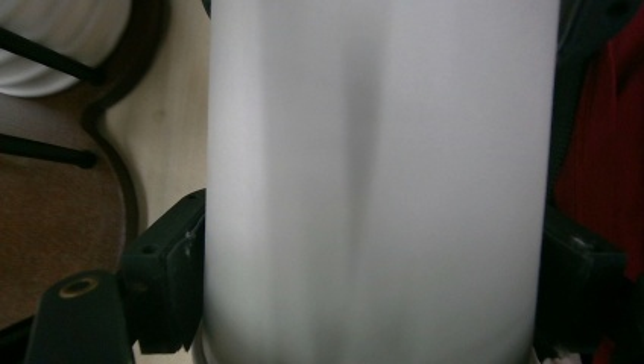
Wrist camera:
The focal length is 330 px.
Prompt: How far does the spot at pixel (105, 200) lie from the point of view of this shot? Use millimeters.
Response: 145 mm

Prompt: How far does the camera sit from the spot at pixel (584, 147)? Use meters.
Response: 0.188 m

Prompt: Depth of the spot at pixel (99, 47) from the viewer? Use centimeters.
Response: 14.0 cm

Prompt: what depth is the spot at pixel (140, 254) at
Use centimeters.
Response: 6.0 cm

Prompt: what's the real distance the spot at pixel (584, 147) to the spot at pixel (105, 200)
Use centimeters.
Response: 25.3 cm

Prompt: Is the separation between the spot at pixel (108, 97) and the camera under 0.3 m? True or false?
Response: True

